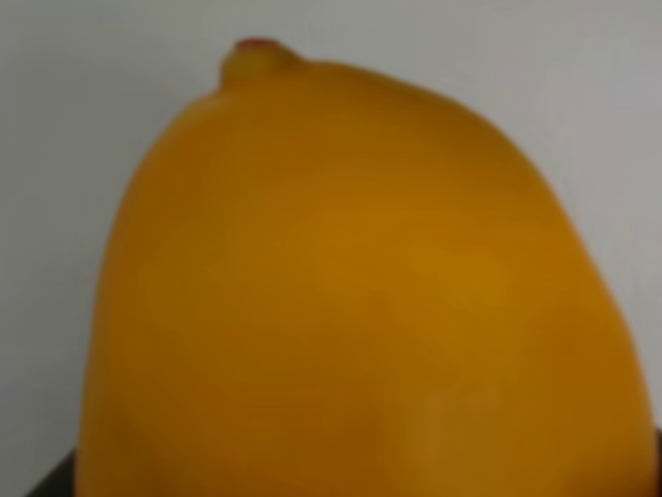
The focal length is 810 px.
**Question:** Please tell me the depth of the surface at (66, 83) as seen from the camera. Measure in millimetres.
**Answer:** approximately 189mm

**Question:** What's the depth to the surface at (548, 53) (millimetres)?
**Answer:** approximately 182mm

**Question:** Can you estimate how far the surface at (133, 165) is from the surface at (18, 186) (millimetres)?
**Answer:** approximately 27mm

